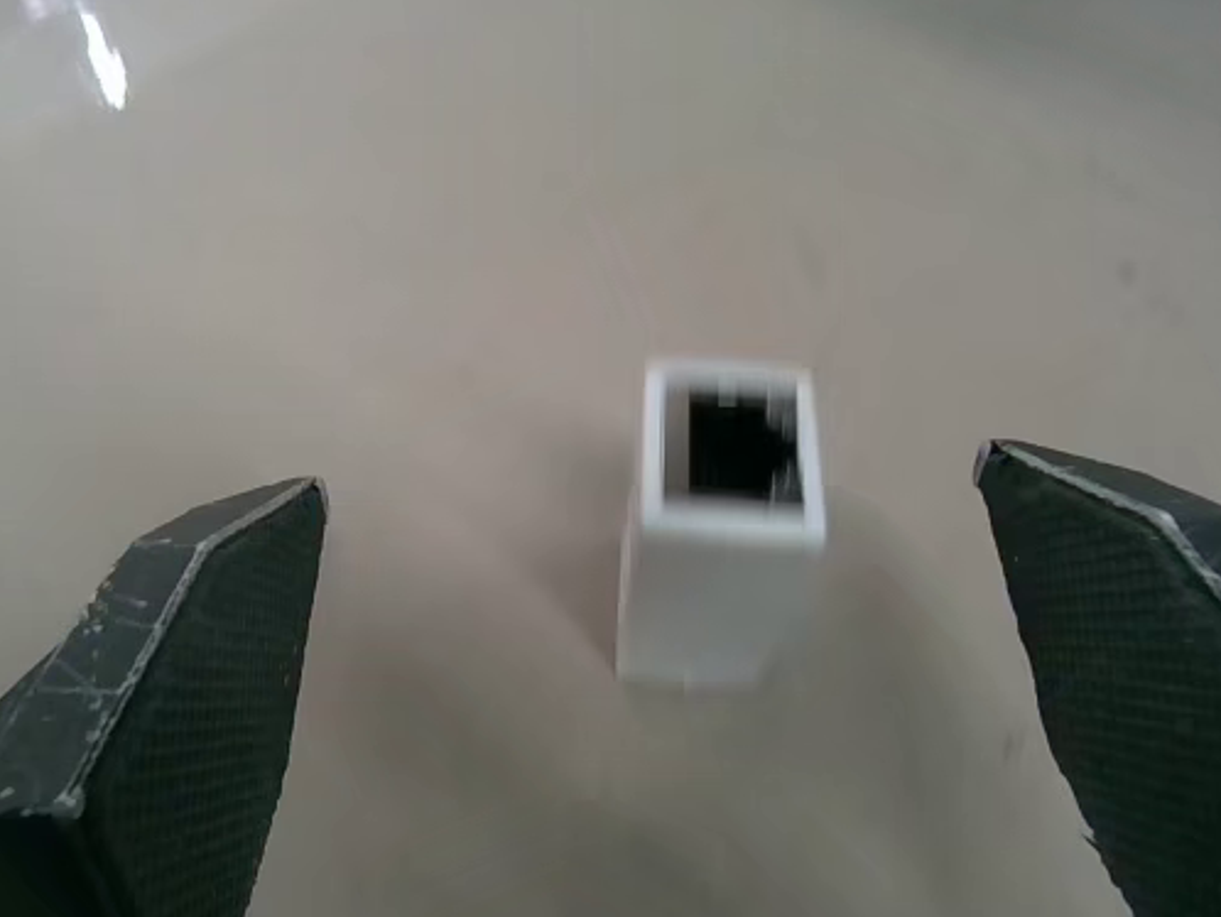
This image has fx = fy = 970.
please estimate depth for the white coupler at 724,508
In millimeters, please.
87
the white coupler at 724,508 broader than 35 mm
No.
